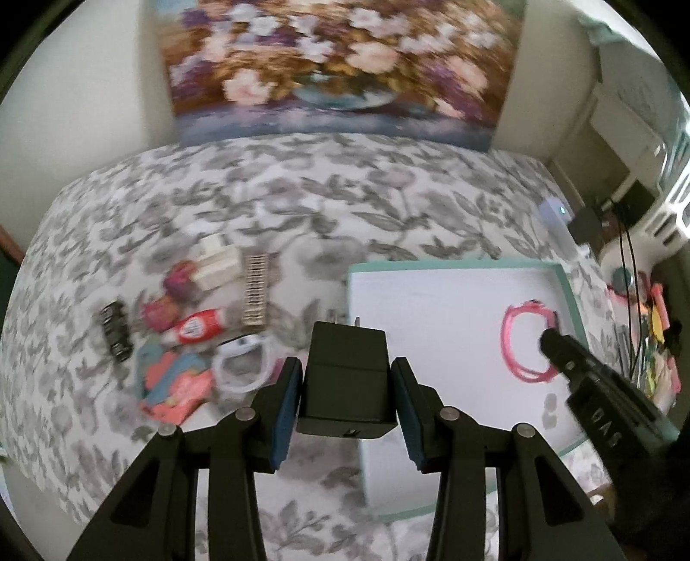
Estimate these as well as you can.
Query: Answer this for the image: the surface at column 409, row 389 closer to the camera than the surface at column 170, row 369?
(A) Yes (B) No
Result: A
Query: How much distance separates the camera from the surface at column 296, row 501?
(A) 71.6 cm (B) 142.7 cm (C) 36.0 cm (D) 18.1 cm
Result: D
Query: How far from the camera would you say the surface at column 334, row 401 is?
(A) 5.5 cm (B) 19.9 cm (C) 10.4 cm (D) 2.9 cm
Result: C
